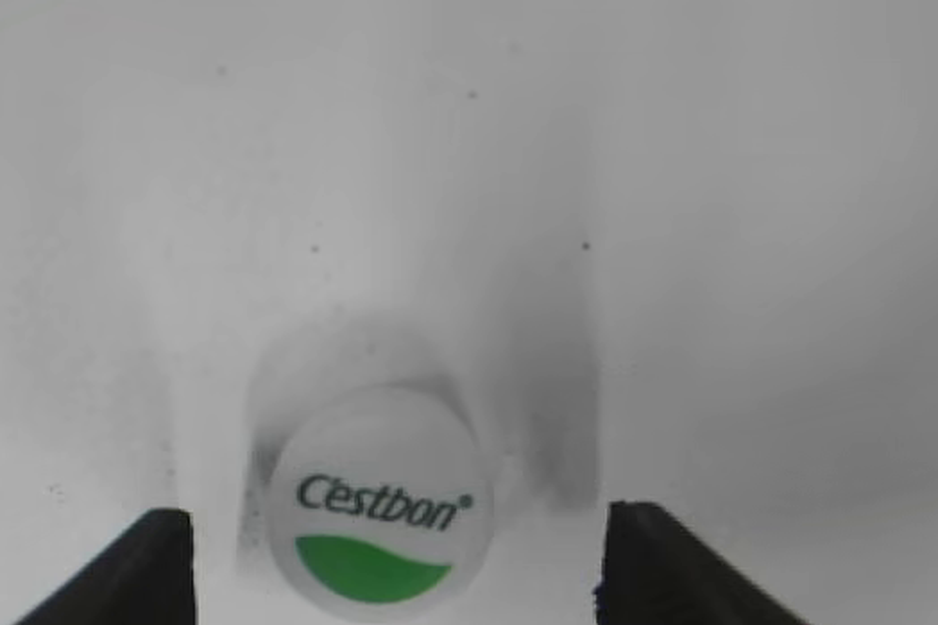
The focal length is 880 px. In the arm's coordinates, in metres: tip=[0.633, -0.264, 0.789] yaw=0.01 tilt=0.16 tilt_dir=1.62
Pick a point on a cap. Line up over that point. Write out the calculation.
Cap: at (376, 504)
Where the gripper would land: (404, 573)
Gap right in the picture ≈ -0.004 m
Gap up in the picture ≈ 0.014 m
Picture right, in the arm's axes = (cos(yaw), sin(yaw)) = (cos(0.01), sin(0.01)) = (1.000, 0.010)
Picture up, in the arm's axes = (-sin(yaw), cos(yaw)) = (-0.010, 1.000)
Move = gap right × picture right + gap up × picture up = -0.004 × (1.000, 0.010) + 0.014 × (-0.010, 1.000) = (-0.004, 0.014) m
New position = tip + move = (0.633, -0.264) + (-0.004, 0.014) = (0.629, -0.250) m
Distance to move = √((-0.004)² + 0.014²) = 0.015 m
Lined up before moving (within 0.02 m)? 0.015 < 0.02, so yes
